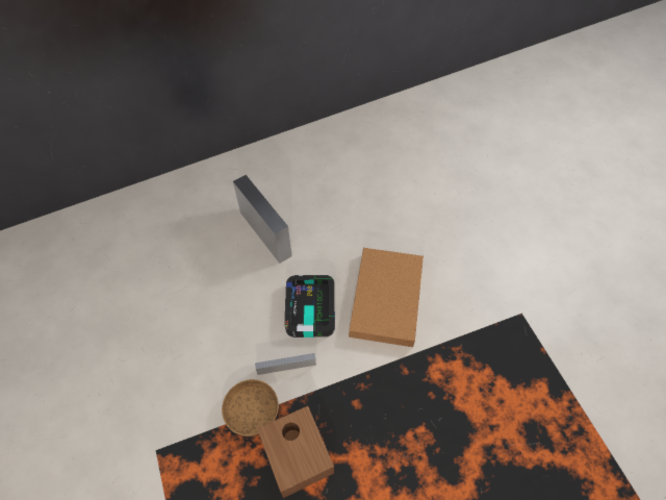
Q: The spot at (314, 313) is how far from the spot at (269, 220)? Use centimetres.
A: 14.9
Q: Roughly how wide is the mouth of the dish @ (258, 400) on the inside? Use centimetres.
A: 7.0
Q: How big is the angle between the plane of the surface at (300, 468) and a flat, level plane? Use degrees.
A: 0
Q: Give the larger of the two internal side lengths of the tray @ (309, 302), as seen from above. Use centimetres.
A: 7.4
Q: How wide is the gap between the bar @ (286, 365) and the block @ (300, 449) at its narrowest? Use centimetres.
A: 6.6
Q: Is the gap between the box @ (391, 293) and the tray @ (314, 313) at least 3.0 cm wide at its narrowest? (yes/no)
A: No
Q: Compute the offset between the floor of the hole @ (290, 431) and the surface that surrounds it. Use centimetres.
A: 3.5
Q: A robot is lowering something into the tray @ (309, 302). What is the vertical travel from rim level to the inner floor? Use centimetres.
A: 1.2
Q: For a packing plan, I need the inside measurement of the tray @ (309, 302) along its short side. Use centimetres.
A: 5.4
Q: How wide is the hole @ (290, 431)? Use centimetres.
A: 2.2
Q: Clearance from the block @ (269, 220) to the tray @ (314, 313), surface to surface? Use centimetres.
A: 4.0
